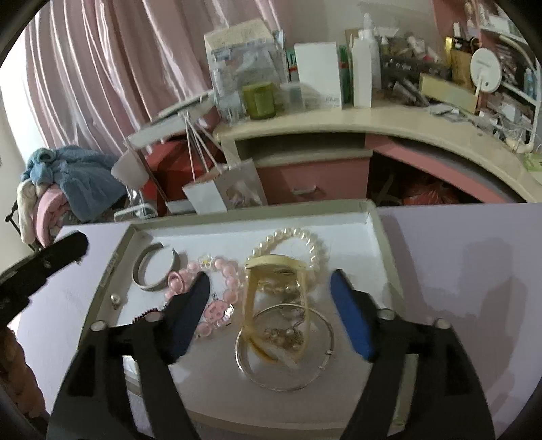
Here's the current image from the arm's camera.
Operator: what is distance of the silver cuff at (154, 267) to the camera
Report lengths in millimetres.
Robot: It's 213 millimeters away.
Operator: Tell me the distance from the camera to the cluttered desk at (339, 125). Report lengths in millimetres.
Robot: Depth: 415 millimeters.
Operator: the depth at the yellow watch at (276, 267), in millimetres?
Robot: Close to 152 millimeters.
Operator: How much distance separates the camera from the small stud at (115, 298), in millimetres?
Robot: Looks like 182 millimeters.
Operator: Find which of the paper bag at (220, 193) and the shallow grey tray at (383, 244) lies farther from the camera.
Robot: The paper bag, by depth.
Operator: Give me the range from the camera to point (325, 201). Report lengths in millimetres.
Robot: 193 millimeters.
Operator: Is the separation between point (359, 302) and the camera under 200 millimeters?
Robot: Yes
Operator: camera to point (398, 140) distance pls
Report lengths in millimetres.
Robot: 408 millimeters, roughly.
